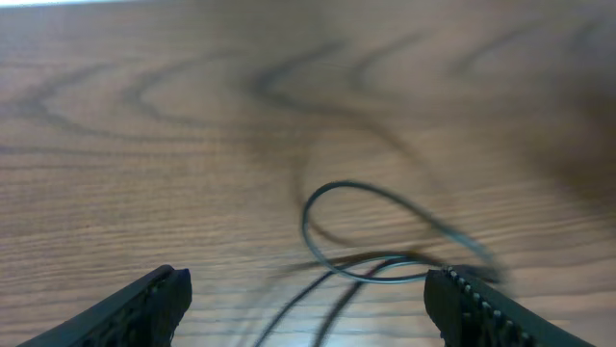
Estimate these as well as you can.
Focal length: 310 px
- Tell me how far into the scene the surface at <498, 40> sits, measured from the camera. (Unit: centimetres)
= 31.4
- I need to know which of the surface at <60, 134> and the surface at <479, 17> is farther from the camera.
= surface at <479, 17>
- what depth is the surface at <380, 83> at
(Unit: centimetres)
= 29.8
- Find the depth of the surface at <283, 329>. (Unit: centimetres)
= 25.7
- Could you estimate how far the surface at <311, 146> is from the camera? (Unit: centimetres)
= 28.3
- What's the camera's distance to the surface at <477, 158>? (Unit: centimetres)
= 29.3
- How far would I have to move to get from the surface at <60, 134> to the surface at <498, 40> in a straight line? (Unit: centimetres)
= 42.3
